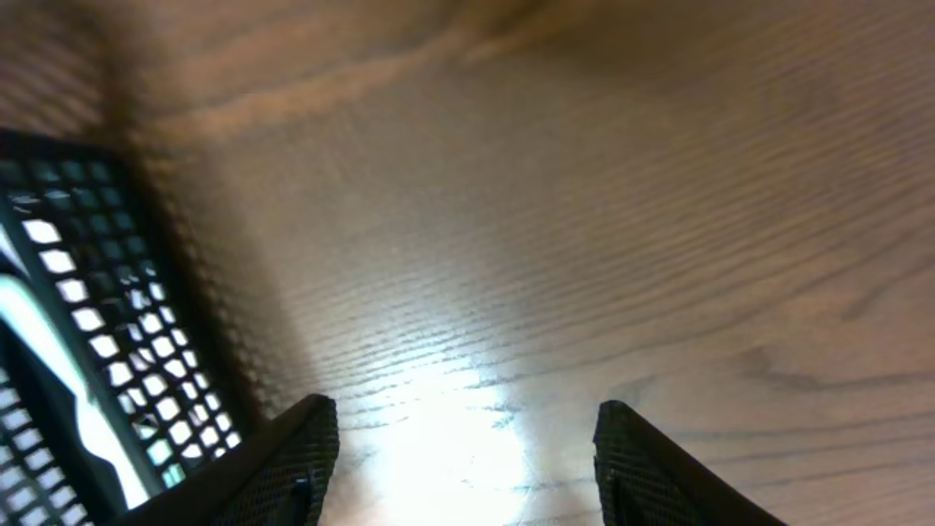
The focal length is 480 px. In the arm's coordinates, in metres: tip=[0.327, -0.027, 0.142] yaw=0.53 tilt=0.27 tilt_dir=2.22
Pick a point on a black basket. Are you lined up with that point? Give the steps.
Black basket: pixel (92, 256)
Going straight down, the gripper lands at: (474, 281)
Offset right in the image ≈ -0.157 m
Offset up in the image ≈ 0.019 m
Image right, in the arm's axes = (cos(yaw), sin(yaw)) = (cos(0.53), sin(0.53)) = (0.863, 0.506)
Image up, in the arm's axes = (-sin(yaw), cos(yaw)) = (-0.506, 0.863)
Move = offset right * image right + offset up * image up = -0.157 * (0.863, 0.506) + 0.019 * (-0.506, 0.863) = (-0.145, -0.063) m
Target = tip + move = (0.327, -0.027) + (-0.145, -0.063) = (0.182, -0.090) m
Length of the move = sqrt((-0.145)^2 + (-0.063)^2) = 0.158 m
Lined up (within 0.02 m)? 0.158 >= 0.02, so no
